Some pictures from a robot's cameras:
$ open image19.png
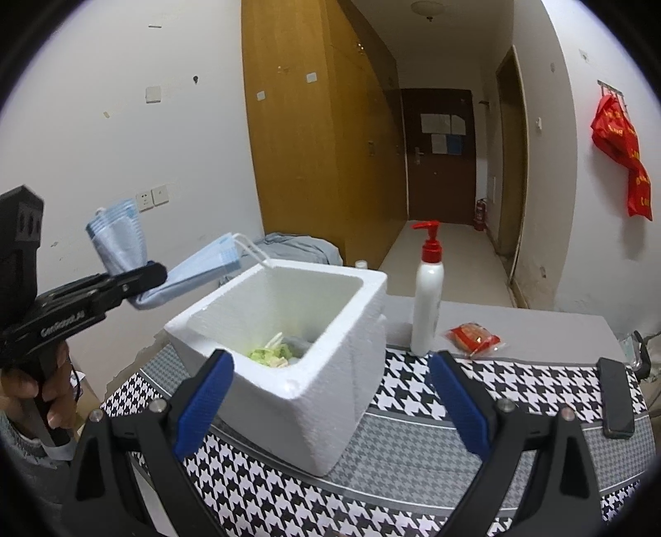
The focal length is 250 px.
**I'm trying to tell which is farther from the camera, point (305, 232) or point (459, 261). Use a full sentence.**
Of point (305, 232) and point (459, 261), the one with the larger depth is point (459, 261).

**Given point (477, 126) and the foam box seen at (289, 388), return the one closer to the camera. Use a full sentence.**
In the comparison between point (477, 126) and the foam box seen at (289, 388), the closer to the camera is the foam box seen at (289, 388).

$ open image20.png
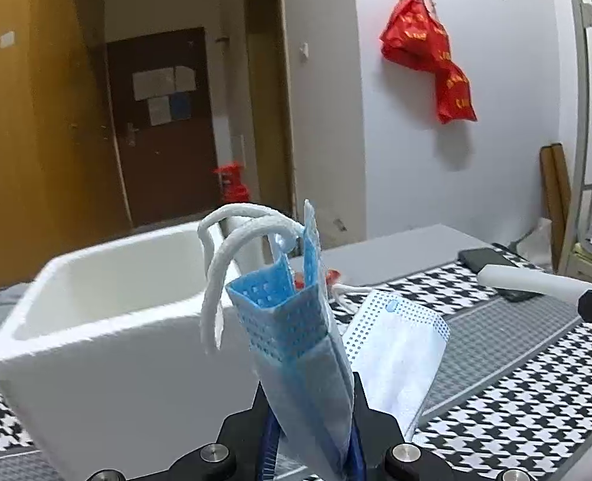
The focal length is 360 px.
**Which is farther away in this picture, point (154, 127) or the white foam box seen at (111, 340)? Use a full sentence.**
Comparing the white foam box seen at (111, 340) and point (154, 127), the more distant object is point (154, 127).

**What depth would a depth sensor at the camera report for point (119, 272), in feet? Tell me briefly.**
The depth of point (119, 272) is 1.0 feet.

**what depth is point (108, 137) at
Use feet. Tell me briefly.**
Point (108, 137) appears at a camera distance of 10.0 feet.

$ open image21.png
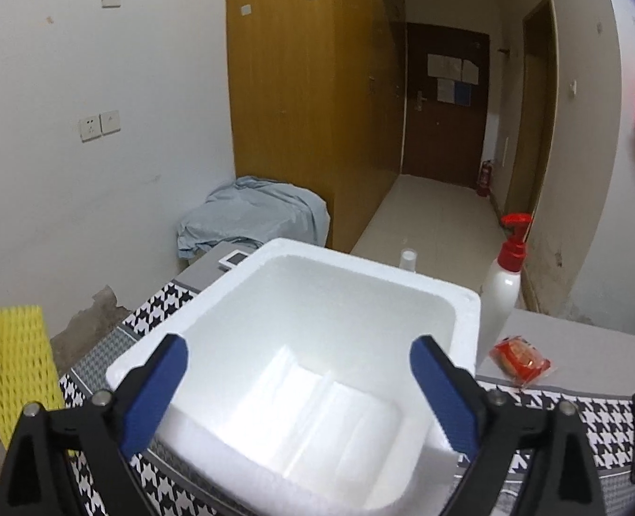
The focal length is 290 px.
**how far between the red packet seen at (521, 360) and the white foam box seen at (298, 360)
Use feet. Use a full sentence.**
The white foam box seen at (298, 360) lies at a distance from the red packet seen at (521, 360) of about 0.9 feet.

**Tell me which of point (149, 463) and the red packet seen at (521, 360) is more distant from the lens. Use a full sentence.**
Ranking point (149, 463) and the red packet seen at (521, 360) by depth, the farther comes out as the red packet seen at (521, 360).

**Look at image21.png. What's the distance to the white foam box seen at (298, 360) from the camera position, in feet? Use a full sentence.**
The z-distance from the camera to the white foam box seen at (298, 360) is 0.9 feet.

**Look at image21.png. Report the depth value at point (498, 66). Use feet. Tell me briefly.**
Point (498, 66) sits 7.7 feet from the camera.

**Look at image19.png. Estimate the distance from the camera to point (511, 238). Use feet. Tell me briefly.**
The camera sees point (511, 238) at a depth of 7.2 feet.

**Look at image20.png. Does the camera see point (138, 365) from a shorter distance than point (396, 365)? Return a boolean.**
false

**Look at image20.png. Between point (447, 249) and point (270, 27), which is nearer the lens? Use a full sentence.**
Point (270, 27) and point (447, 249) differ in depth, and the closer of them is point (447, 249).

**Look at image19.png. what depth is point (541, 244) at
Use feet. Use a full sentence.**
From where the picture was taken, point (541, 244) is about 3.9 feet away.

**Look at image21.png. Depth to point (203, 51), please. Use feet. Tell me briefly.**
Measured from the camera, point (203, 51) is 3.4 feet away.

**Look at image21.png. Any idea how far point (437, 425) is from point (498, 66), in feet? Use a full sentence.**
The actual distance between point (437, 425) and point (498, 66) is close to 12.7 feet.

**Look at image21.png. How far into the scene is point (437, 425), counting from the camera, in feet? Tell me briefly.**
In camera coordinates, point (437, 425) has a depth of 0.3 feet.

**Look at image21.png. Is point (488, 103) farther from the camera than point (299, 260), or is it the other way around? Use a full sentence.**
Of point (488, 103) and point (299, 260), the more remote from the camera is point (488, 103).

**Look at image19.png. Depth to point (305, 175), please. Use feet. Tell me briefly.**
The distance between the lens and point (305, 175) is 4.6 feet.

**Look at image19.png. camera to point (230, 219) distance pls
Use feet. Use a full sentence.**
Seen from the camera, point (230, 219) lies at a depth of 4.6 feet.

